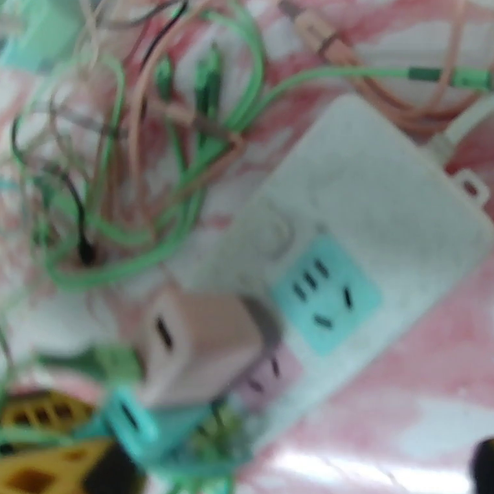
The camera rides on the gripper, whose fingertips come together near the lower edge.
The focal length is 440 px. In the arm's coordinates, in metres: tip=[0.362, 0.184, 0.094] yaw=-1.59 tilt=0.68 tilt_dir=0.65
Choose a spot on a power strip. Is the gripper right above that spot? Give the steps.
Power strip: at (357, 234)
Going straight down, the gripper lands at: (407, 386)
Error right in the image ≈ -0.010 m
Error up in the image ≈ 0.061 m
Image right, in the arm's axes = (cos(yaw), sin(yaw)) = (cos(-1.59), sin(-1.59)) = (-0.019, -1.000)
Image up, in the arm's axes = (-sin(yaw), cos(yaw)) = (1.000, -0.019)
Move = error right × image right + error up × image up = -0.010 × (-0.019, -1.000) + 0.061 × (1.000, -0.019) = (0.061, 0.009) m
Goal = tip + move = (0.362, 0.184) + (0.061, 0.009) = (0.423, 0.193) m
Distance to move = √(0.061² + 0.009²) = 0.062 m
Lined up (within 0.02 m)? 0.062 ≥ 0.02, so no
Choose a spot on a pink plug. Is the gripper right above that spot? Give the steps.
Pink plug: at (199, 342)
Going straight down, the gripper lands at: (407, 386)
Error right in the image ≈ -0.047 m
Error up in the image ≈ 0.026 m
Image right, in the arm's axes = (cos(yaw), sin(yaw)) = (cos(-1.59), sin(-1.59)) = (-0.019, -1.000)
Image up, in the arm's axes = (-sin(yaw), cos(yaw)) = (1.000, -0.019)
Move = error right × image right + error up × image up = -0.047 × (-0.019, -1.000) + 0.026 × (1.000, -0.019) = (0.027, 0.047) m
Goal = tip + move = (0.362, 0.184) + (0.027, 0.047) = (0.389, 0.231) m
Distance to move = √(0.027² + 0.047²) = 0.054 m
Lined up (within 0.02 m)? 0.054 ≥ 0.02, so no
